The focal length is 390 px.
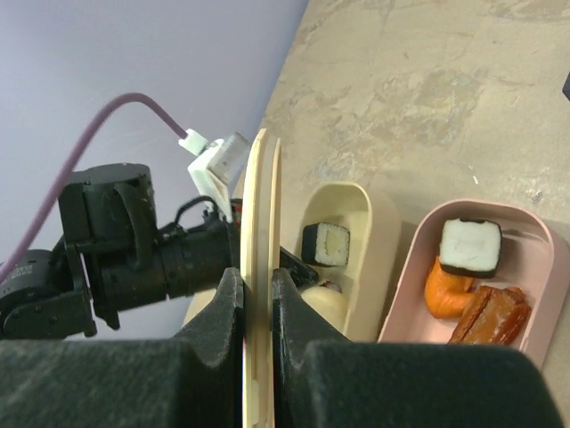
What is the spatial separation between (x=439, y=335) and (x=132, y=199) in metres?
0.265

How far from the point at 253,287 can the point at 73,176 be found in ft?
0.708

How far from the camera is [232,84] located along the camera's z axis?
67.3 centimetres

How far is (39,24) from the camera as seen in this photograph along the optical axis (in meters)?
0.511

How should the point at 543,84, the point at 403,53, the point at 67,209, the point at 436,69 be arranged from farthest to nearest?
the point at 403,53
the point at 436,69
the point at 543,84
the point at 67,209

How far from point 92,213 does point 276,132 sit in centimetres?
40.9

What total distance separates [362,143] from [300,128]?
141mm

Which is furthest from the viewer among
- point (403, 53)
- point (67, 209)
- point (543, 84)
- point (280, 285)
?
point (403, 53)

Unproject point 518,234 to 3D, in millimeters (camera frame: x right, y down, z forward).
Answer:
(178, 16, 303)

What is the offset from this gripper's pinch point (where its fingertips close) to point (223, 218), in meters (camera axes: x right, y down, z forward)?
(-0.044, -0.025, 0.183)

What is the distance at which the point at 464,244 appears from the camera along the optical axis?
296mm

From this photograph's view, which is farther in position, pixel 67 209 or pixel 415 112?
pixel 415 112

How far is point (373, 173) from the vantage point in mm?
440

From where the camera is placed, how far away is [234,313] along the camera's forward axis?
9.6cm

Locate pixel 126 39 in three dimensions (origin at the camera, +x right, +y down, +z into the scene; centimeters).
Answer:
(-24.0, -26.3, 57.1)

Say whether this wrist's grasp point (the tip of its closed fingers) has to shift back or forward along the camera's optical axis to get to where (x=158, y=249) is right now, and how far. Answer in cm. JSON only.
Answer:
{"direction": "forward", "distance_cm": 15.7}

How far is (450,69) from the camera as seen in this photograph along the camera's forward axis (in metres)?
0.403

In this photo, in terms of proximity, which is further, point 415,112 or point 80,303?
point 415,112

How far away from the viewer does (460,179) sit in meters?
0.355

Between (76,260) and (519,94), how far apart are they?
0.383 m

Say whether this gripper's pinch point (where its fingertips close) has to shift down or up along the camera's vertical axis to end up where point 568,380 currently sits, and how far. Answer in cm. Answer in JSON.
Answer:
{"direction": "down", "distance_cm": 7.8}

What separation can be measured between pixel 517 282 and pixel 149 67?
0.565 metres

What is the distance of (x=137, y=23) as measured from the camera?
57.5 cm

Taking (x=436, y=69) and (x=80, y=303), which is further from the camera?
(x=436, y=69)

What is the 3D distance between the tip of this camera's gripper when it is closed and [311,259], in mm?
248

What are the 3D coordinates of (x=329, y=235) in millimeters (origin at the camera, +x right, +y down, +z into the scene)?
(45, 22, 392)

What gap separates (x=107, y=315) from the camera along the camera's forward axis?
29.5 cm
